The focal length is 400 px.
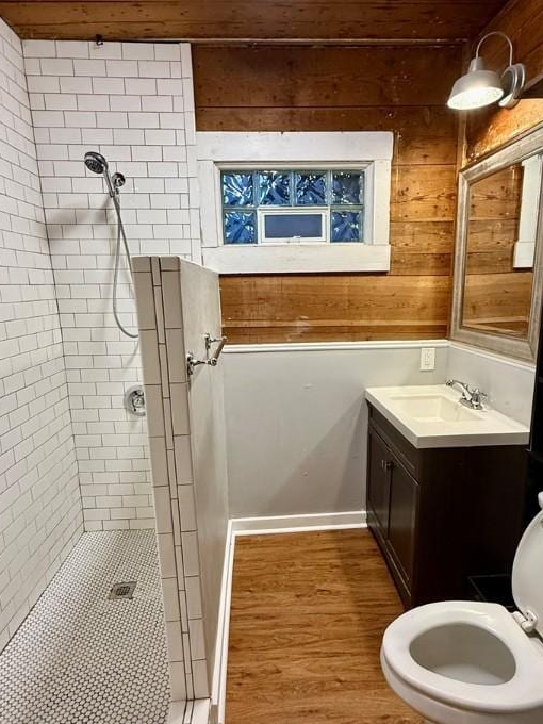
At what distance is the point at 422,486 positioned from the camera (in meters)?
1.60

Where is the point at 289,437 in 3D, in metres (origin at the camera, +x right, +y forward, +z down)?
(0.11, 2.38, 0.45)

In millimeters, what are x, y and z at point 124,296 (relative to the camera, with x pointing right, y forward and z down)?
(-802, 2201, -354)

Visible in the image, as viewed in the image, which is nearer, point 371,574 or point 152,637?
point 152,637

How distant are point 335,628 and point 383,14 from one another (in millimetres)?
2758

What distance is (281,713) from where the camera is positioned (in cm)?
139

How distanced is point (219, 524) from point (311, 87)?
2241mm

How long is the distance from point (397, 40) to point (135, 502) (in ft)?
9.35

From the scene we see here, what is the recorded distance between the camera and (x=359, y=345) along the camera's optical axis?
2316 millimetres

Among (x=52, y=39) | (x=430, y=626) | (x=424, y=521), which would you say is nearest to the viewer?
(x=430, y=626)

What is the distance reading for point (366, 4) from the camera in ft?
5.88

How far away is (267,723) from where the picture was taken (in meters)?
1.36

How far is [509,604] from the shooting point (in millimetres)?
1524

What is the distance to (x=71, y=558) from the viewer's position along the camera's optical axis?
2157mm

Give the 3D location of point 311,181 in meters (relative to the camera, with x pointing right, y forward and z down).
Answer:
(0.22, 2.25, -1.00)

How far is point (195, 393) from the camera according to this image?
127cm

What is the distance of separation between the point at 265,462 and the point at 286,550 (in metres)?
0.51

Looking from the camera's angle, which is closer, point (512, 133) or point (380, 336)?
point (512, 133)

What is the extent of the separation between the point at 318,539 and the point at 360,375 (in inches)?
39.7

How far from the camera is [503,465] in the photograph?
1626 mm

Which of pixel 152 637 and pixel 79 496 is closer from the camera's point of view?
pixel 152 637

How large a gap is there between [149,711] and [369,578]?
114 cm

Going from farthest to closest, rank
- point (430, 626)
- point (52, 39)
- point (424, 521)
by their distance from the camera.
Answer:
point (52, 39) > point (424, 521) > point (430, 626)
